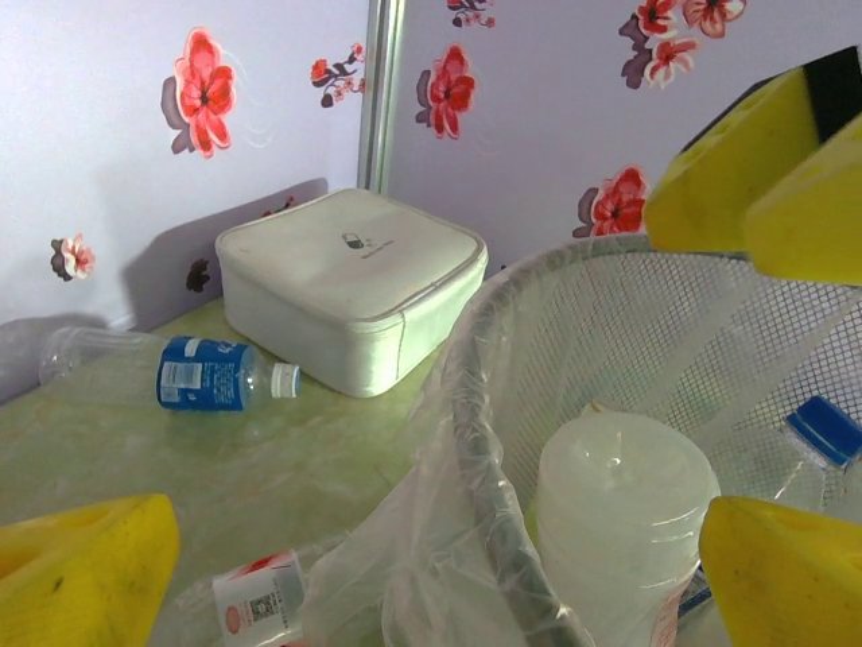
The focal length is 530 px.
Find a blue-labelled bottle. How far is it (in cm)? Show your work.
Position in the image: (202, 374)
Edge pixels: (42, 361), (298, 382)
Size in pixels = sqrt((298 - 42)^2 + (382 - 361)^2) = 257 px
Real size ≈ 21.0 cm
Depth = focal length * real size / size in pixels = 530 * 21.0 / 257 = 43.3 cm
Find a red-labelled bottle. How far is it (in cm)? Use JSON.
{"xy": [257, 605], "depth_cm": 29.5}
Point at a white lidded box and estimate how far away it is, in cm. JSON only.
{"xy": [353, 283], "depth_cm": 52.2}
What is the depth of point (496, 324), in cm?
16.8
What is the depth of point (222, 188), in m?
0.60
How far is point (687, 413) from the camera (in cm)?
28.6
